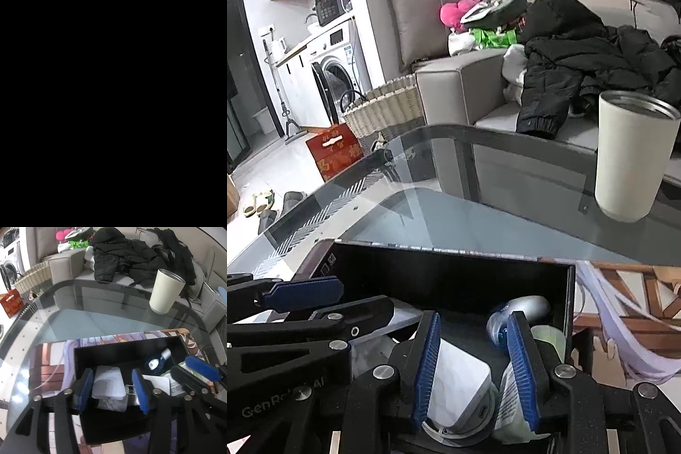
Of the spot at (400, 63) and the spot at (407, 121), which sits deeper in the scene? the spot at (400, 63)
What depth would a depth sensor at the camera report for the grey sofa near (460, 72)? roughly 68.3 centimeters
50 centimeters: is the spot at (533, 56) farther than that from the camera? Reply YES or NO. YES
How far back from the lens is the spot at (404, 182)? roughly 43.3 centimeters
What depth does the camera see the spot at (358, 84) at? roughly 130.8 centimeters
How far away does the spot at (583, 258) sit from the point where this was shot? roughly 24.3 centimeters
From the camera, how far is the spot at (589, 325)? roughly 18.9 centimeters
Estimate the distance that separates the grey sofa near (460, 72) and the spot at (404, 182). roughly 44.3 centimeters
